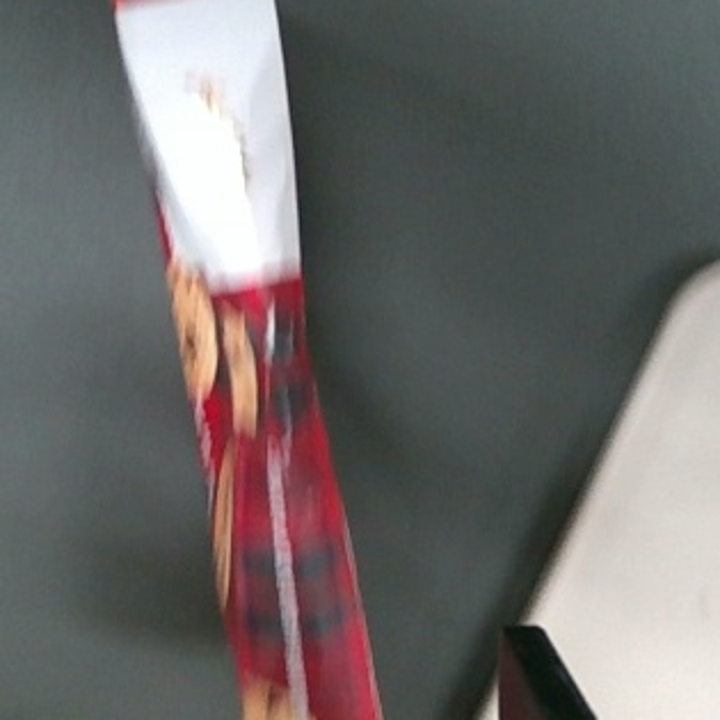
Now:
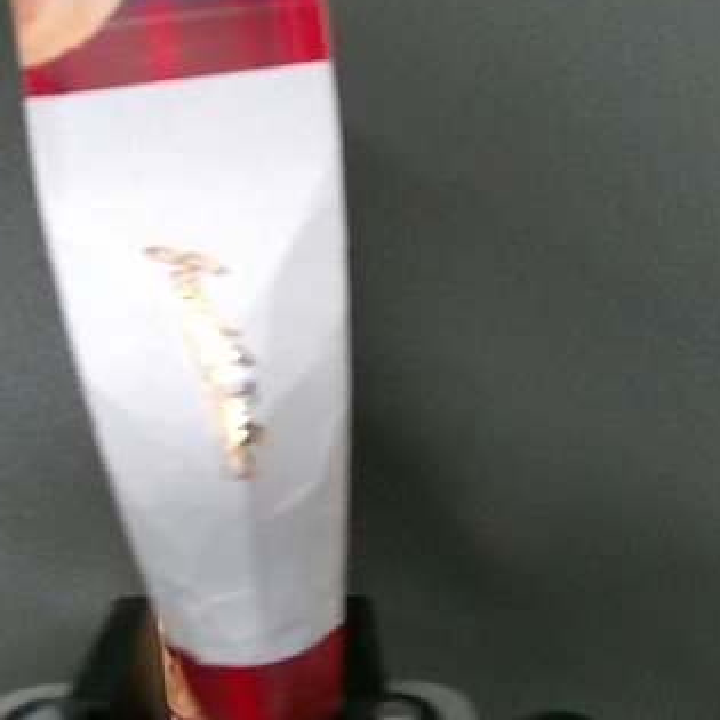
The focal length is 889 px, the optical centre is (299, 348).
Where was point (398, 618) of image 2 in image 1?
[326, 339]
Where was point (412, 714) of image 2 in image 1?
on the gripper
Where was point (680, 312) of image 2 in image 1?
[499, 132]
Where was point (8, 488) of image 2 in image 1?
[73, 267]
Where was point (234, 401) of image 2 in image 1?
[206, 156]
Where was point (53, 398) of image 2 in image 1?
[98, 209]
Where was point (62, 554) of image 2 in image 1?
[111, 308]
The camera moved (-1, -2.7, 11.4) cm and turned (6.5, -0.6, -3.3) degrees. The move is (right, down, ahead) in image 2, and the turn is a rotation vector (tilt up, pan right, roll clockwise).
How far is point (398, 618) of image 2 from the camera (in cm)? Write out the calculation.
Same point in image 1: (326, 339)
Lens distortion: small
With the camera's turn undone = (326, 339) rotated by (-6.5, 0.6, 3.3) degrees = (333, 442)
Disparity in y = 442 - 618 = -176 px
Pixels from centre = 442 - 348 = 94 px
Depth = (focal length · move down - pixels from centre · move ahead) / disparity = (889 · (-2.7) - 94 · 11.4) / (-176) = (-2400.3 - 1071.6) / (-176) = -3471.9 / (-176) = 19.7 cm
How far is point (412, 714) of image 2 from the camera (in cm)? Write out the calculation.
Same point in image 1: it moves with the camera, so can't triangulate
Depth by eye ≈ 11.4 cm
